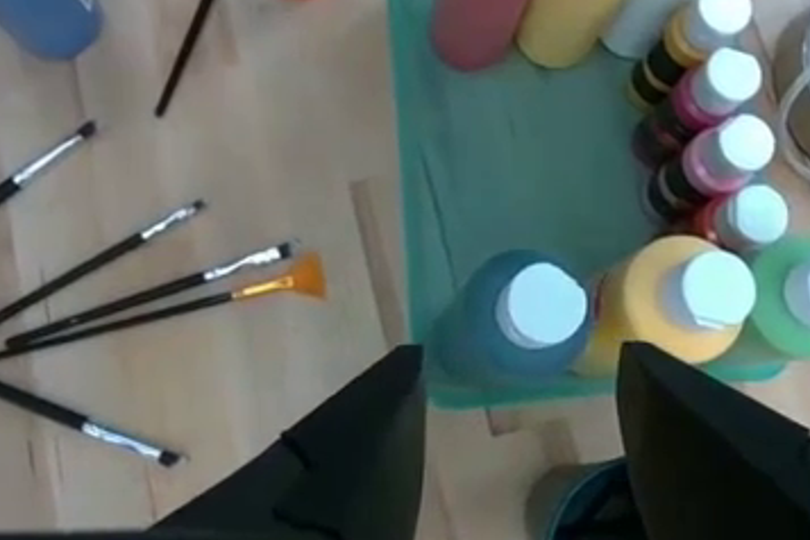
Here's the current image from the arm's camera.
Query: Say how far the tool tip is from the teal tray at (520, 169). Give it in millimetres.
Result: I estimate 326 millimetres.
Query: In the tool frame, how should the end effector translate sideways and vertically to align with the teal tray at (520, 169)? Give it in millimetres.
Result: Move the gripper 19 millimetres right and 49 millimetres down.
